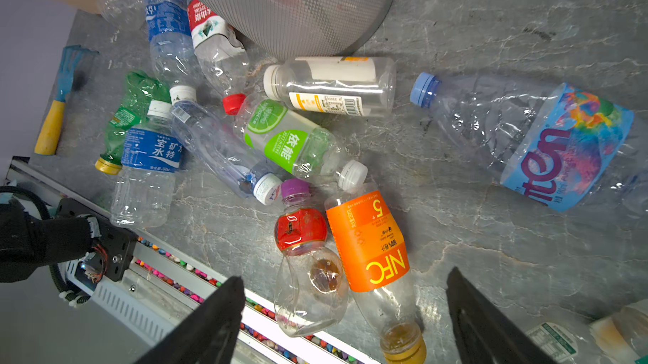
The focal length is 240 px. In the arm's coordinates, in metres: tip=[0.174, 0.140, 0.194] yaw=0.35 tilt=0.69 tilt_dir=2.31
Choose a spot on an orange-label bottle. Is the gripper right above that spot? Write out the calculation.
Orange-label bottle: pixel (369, 239)
Spot straight below the gripper: (386, 235)
Gap right in the image ≈ -0.015 m
Gap up in the image ≈ -0.003 m
Image right, in the arm's axes = (cos(yaw), sin(yaw)) = (cos(0.35), sin(0.35)) = (0.939, 0.343)
Image up, in the arm's axes = (-sin(yaw), cos(yaw)) = (-0.343, 0.939)
Move = gap right × image right + gap up × image up = -0.015 × (0.939, 0.343) + (-0.003) × (-0.343, 0.939) = (-0.013, -0.008) m
New position = tip + move = (0.174, 0.140) + (-0.013, -0.008) = (0.161, 0.132) m
Length of the move = √((-0.013)² + (-0.008)²) = 0.015 m
Lined up (within 0.02 m)? 0.015 < 0.02, so yes
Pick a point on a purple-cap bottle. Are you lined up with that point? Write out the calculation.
Purple-cap bottle: pixel (300, 228)
Spot straight below the gripper: (386, 235)
Gap right in the image ≈ -0.087 m
Gap up in the image ≈ 0.003 m
Image right, in the arm's axes = (cos(yaw), sin(yaw)) = (cos(0.35), sin(0.35)) = (0.939, 0.343)
Image up, in the arm's axes = (-sin(yaw), cos(yaw)) = (-0.343, 0.939)
Move = gap right × image right + gap up × image up = -0.087 × (0.939, 0.343) + 0.003 × (-0.343, 0.939) = (-0.083, -0.027) m
New position = tip + move = (0.174, 0.140) + (-0.083, -0.027) = (0.091, 0.113) m
Length of the move = √((-0.083)² + (-0.027)²) = 0.087 m
Lined up (within 0.02 m)? 0.087 ≥ 0.02, so no
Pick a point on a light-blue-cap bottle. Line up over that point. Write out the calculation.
Light-blue-cap bottle: pixel (536, 140)
Spot straight below the gripper: (386, 235)
Gap right in the image ≈ 0.124 m
Gap up in the image ≈ 0.076 m
Image right, in the arm's axes = (cos(yaw), sin(yaw)) = (cos(0.35), sin(0.35)) = (0.939, 0.343)
Image up, in the arm's axes = (-sin(yaw), cos(yaw)) = (-0.343, 0.939)
Move = gap right × image right + gap up × image up = 0.124 × (0.939, 0.343) + 0.076 × (-0.343, 0.939) = (0.090, 0.114) m
New position = tip + move = (0.174, 0.140) + (0.090, 0.114) = (0.264, 0.254) m
Length of the move = √(0.090² + 0.114²) = 0.145 m
Already lined up (within 0.02 m)? 0.145 ≥ 0.02, so no
